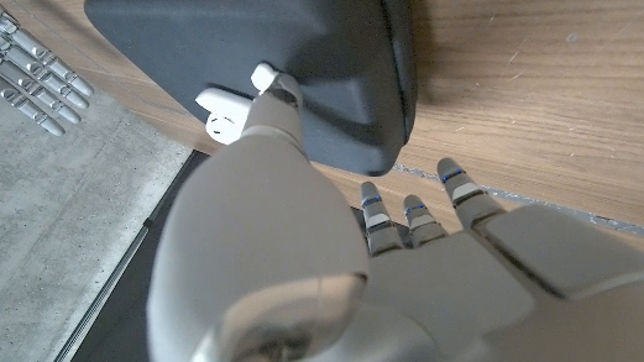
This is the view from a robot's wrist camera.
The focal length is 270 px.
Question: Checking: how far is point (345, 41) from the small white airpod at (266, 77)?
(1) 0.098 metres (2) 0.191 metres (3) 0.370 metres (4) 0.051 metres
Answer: 4

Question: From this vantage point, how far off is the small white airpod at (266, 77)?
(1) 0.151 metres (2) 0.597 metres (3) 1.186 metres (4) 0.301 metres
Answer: 1

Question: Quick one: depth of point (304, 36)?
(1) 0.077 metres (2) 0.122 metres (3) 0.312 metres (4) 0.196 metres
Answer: 2

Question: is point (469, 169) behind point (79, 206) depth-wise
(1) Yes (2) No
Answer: 2

